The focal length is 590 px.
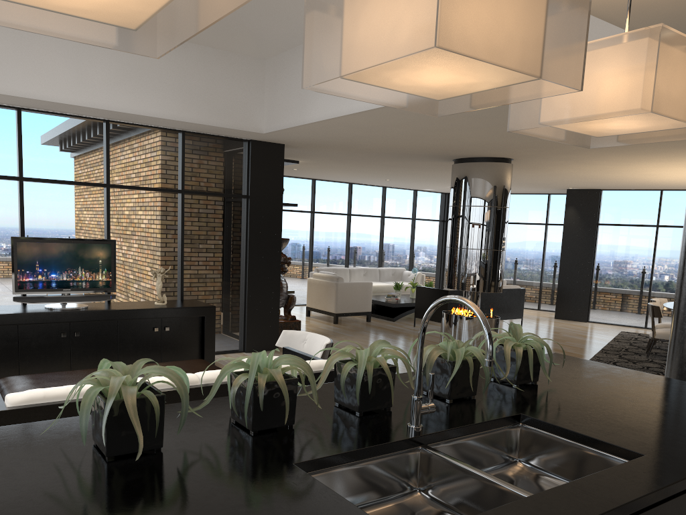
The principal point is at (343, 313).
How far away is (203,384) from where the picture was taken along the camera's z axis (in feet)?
11.0

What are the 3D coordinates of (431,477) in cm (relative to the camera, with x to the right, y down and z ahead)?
(25, 47, 169)

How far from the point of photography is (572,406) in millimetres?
2094

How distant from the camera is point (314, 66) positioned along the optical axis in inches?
64.3

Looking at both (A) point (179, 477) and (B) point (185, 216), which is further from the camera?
(B) point (185, 216)

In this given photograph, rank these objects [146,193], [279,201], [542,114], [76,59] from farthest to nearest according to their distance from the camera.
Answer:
[279,201]
[146,193]
[76,59]
[542,114]

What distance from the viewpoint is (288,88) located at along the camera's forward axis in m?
6.43

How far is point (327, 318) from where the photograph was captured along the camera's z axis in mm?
11262

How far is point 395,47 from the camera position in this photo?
53.5 inches

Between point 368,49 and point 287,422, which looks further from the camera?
point 287,422

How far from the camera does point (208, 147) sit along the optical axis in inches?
285

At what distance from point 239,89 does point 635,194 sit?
28.3 ft

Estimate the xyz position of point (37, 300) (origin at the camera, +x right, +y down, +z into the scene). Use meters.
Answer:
(-3.06, -0.14, 5.93)

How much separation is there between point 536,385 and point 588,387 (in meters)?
0.21

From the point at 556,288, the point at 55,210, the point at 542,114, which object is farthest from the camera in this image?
the point at 556,288

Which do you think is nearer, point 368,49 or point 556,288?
point 368,49

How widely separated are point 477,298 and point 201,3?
7.66 m

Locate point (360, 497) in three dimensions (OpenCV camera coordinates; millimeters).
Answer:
(48, 501, 1614)

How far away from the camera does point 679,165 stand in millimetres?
8034

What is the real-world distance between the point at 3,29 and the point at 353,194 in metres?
8.75

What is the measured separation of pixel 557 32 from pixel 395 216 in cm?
1288

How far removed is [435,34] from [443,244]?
14.2m

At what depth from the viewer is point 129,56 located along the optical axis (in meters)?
5.96
